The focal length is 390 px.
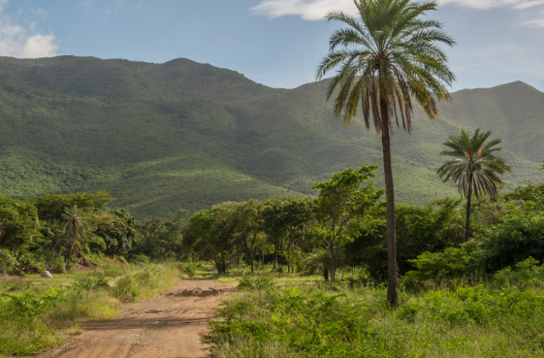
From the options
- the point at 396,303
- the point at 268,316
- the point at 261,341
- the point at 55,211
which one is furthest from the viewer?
the point at 55,211

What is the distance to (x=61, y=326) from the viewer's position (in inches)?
486

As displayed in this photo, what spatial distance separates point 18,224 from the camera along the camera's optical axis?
1862 inches

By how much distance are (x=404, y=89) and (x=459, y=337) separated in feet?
30.5

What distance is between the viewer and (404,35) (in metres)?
14.7

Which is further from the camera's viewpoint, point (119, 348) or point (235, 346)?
point (119, 348)

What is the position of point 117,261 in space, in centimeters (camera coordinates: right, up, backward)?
(-2910, -1556, -7487)

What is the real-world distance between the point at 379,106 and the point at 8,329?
44.0 feet

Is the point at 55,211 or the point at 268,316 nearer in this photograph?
the point at 268,316

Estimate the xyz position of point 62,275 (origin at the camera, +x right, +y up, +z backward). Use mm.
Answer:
(-24999, -11459, -47435)

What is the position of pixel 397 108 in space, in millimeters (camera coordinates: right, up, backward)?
(4871, 2754, -15181)

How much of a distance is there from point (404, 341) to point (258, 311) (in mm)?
4204

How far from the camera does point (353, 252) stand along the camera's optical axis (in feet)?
95.1

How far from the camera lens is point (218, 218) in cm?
5121

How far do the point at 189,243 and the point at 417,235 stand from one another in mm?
36185

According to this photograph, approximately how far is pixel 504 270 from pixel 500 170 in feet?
76.4

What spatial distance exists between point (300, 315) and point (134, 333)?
6.12 meters

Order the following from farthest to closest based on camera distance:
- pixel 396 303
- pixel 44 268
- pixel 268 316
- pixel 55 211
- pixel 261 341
pixel 55 211 → pixel 44 268 → pixel 396 303 → pixel 268 316 → pixel 261 341

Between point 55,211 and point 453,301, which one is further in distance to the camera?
point 55,211

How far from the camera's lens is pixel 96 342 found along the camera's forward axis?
10.4 metres

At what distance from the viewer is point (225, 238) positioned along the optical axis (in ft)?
171

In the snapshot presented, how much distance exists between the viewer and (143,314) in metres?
16.1

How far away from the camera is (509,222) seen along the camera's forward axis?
1933cm
